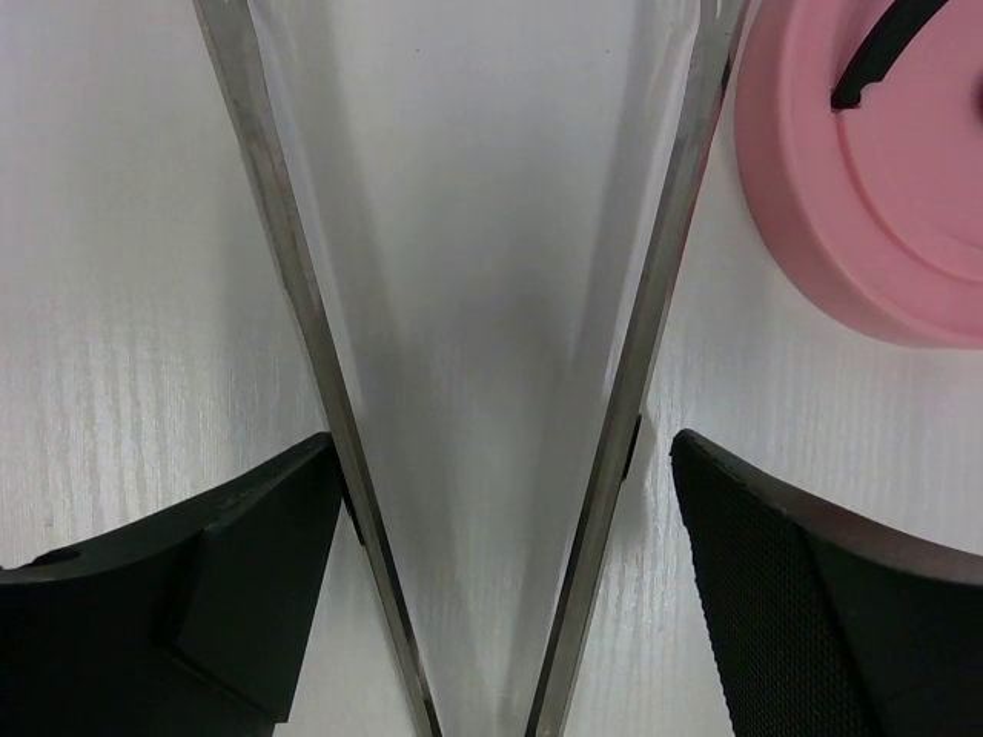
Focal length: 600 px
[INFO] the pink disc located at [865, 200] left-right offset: 9 centimeters to the right
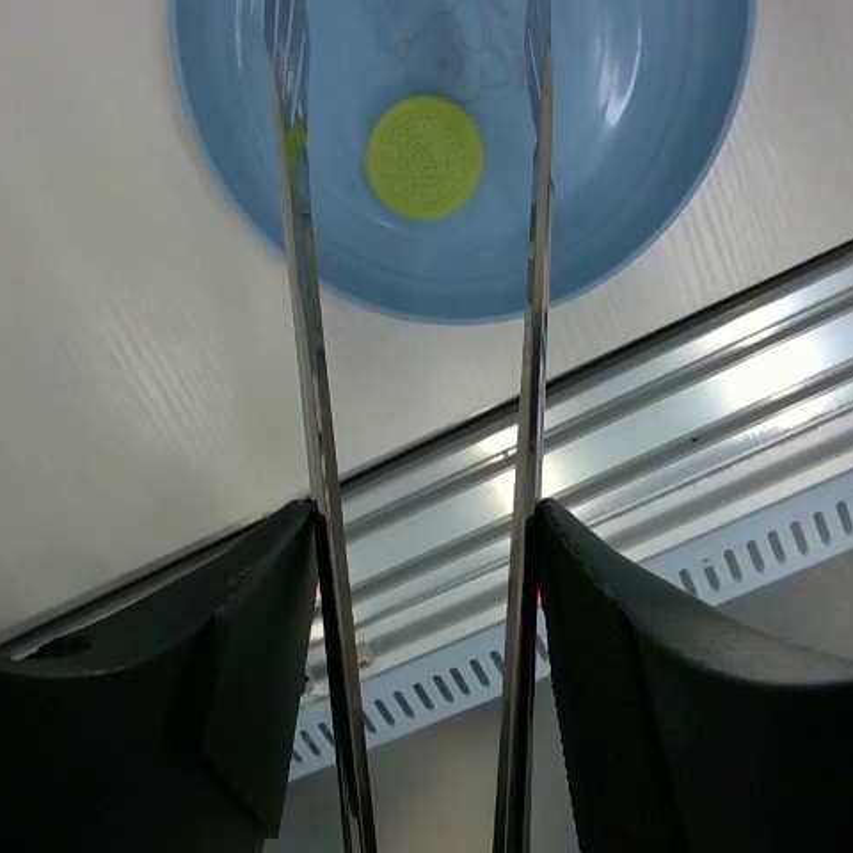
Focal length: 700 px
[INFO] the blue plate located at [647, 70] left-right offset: 8 centimeters to the right
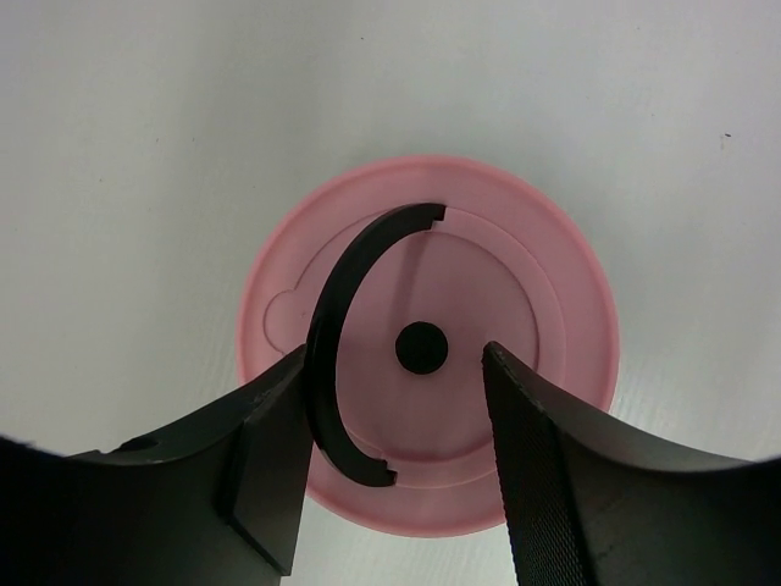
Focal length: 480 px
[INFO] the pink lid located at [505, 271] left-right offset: 4 centimeters to the right
